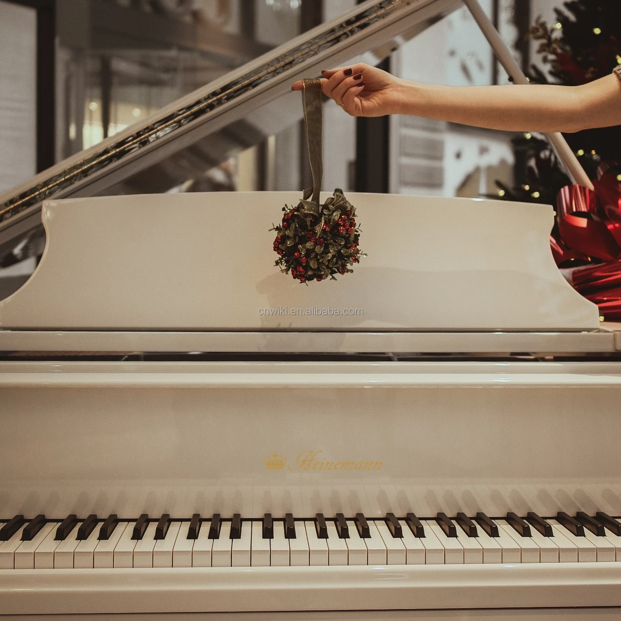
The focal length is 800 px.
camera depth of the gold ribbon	105.6 cm.
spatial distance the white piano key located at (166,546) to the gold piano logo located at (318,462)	22.4 cm.
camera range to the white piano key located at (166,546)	101.2 cm.
